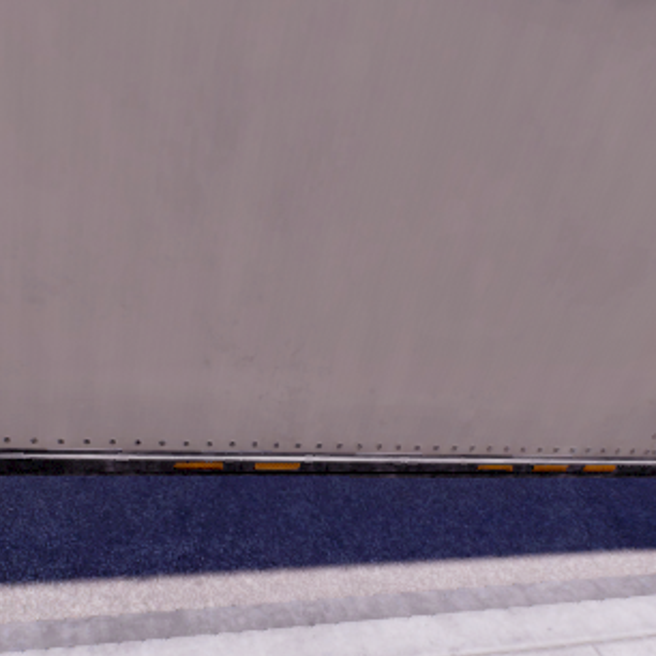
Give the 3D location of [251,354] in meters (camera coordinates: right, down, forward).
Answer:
(-0.37, 0.15, 3.36)

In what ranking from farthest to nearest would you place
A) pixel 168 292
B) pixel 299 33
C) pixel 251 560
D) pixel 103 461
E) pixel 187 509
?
1. pixel 187 509
2. pixel 251 560
3. pixel 103 461
4. pixel 168 292
5. pixel 299 33

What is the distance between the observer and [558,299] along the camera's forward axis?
374 centimetres

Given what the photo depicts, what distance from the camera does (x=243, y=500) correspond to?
201 inches

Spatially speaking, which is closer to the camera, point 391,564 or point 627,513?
point 391,564

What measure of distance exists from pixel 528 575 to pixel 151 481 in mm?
2940

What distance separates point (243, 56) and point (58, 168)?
2.72ft

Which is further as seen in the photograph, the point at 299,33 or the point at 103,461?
the point at 103,461

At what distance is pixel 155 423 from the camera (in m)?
3.37

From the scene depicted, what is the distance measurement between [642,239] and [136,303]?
2.59 m

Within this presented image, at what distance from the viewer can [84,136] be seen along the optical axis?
9.12 ft

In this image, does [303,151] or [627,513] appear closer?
[303,151]

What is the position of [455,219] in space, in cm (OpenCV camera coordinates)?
(60, -48, 337)

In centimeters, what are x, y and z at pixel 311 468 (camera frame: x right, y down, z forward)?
(-9, 79, 372)

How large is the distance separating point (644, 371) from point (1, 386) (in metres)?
3.53

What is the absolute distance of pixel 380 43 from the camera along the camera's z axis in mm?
2963

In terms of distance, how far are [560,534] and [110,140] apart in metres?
4.51

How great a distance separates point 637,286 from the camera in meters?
3.85

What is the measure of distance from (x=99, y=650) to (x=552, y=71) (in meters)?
3.47

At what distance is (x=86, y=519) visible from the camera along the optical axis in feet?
15.1

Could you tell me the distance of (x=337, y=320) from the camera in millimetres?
3418

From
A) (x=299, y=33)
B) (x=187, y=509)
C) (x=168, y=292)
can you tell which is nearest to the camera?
(x=299, y=33)

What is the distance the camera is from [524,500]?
19.1ft
